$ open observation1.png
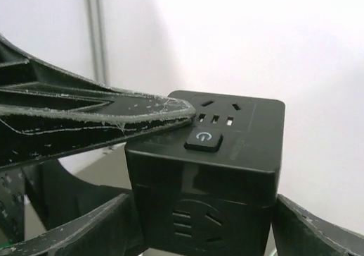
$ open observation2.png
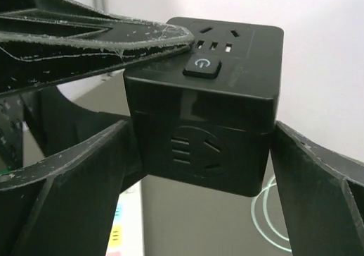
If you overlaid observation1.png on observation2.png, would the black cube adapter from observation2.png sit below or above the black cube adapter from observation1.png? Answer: above
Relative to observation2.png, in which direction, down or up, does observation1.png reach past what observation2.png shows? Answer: up
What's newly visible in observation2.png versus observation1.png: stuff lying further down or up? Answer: down
